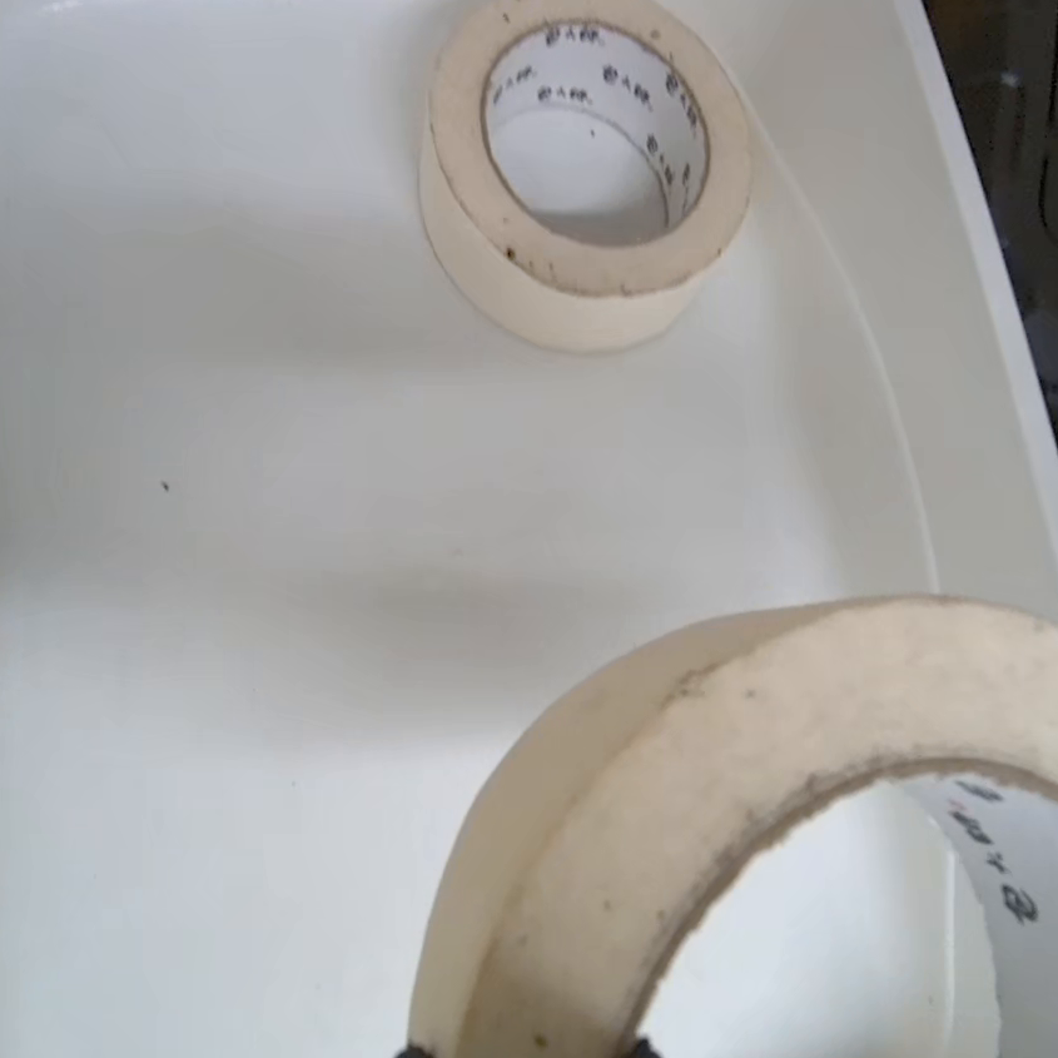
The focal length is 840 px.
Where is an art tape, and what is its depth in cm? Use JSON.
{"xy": [581, 140], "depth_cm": 32.4}
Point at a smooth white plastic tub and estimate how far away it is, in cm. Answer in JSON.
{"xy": [130, 547], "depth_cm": 26.4}
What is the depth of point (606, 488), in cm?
30.2
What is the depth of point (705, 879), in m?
0.089
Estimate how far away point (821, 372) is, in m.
0.307
